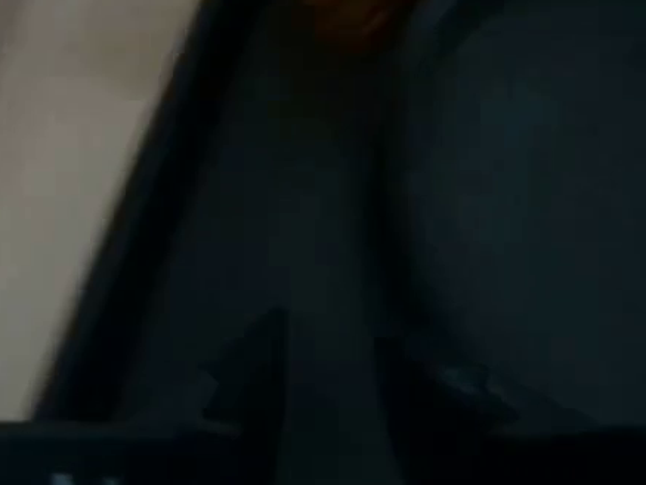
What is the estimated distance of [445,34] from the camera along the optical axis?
0.215 m

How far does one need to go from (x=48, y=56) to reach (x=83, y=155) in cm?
5.3

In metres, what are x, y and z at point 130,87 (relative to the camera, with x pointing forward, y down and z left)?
(0.210, -0.069, 0.086)

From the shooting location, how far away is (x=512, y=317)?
0.196 metres

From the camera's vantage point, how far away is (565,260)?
210mm

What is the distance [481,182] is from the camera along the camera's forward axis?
0.694ft

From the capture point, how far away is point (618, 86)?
24.0cm

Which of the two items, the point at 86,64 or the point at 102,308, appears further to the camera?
the point at 86,64

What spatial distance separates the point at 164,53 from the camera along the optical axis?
0.714 ft

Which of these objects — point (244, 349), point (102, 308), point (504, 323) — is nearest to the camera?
point (244, 349)

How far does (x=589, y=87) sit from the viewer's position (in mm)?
236

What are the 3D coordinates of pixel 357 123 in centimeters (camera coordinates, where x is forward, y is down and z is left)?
(21.6, -5.3, -1.5)

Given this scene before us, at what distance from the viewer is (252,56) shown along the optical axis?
21.8cm

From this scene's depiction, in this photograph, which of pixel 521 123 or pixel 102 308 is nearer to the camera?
pixel 102 308

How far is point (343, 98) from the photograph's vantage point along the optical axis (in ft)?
0.718

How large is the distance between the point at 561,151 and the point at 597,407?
111 millimetres

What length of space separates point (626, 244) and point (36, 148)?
0.258 m

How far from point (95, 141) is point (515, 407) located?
19.3cm

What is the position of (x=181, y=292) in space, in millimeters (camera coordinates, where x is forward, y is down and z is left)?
(183, 19, 56)

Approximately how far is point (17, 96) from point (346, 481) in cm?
20.8

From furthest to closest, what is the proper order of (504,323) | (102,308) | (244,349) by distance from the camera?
1. (504,323)
2. (102,308)
3. (244,349)

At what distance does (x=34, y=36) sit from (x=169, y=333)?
15.0 centimetres
